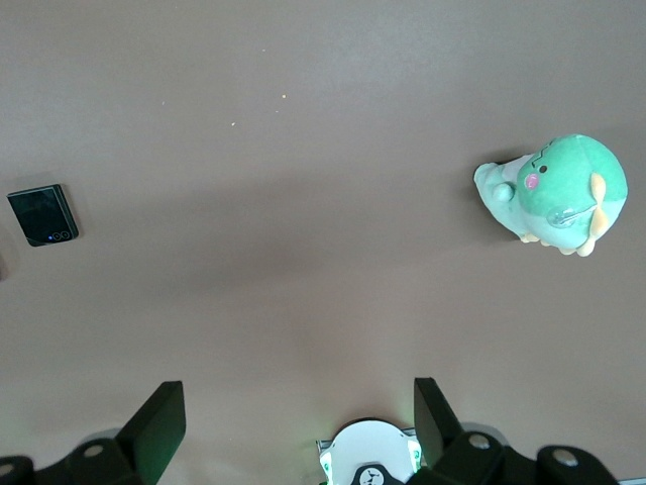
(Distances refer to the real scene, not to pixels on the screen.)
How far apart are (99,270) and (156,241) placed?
109 mm

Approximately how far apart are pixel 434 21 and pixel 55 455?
0.97 m

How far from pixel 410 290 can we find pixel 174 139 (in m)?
0.42

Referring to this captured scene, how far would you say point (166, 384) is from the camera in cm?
14.6

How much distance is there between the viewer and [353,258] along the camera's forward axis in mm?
605

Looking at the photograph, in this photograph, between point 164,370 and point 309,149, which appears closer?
point 309,149

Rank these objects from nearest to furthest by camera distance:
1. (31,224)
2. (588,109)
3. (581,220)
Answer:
(581,220) < (588,109) < (31,224)

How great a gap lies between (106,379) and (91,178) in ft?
1.16

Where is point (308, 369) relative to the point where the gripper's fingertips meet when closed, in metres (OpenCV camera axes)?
(-0.019, 0.155, 0.507)

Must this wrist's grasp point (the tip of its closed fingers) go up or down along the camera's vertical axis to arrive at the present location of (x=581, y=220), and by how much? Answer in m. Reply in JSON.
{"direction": "up", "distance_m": 0.084}

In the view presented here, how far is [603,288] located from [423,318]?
29.1 cm

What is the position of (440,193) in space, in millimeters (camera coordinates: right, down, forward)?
(169, -74, 573)

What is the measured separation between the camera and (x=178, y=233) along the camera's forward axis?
594mm

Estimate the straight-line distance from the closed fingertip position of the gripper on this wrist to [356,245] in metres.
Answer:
0.44

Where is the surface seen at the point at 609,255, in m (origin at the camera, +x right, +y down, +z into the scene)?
(0.442, 0.017, 0.603)

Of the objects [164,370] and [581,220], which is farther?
[164,370]

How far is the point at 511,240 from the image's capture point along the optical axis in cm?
59.6

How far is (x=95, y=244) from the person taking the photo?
598 millimetres

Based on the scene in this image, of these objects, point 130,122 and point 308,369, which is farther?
point 308,369

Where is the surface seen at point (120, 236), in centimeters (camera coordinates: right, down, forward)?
(-31.4, -1.1, 59.5)

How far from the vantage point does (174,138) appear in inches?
21.60

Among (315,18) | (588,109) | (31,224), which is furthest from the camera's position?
(31,224)

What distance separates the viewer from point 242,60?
517 mm

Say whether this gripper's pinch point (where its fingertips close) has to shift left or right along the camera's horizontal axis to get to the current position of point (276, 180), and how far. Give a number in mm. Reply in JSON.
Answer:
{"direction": "left", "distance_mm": 61}

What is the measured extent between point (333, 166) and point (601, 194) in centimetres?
32.2

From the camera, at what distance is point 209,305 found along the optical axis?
632 millimetres

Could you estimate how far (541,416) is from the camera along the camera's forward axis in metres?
0.70
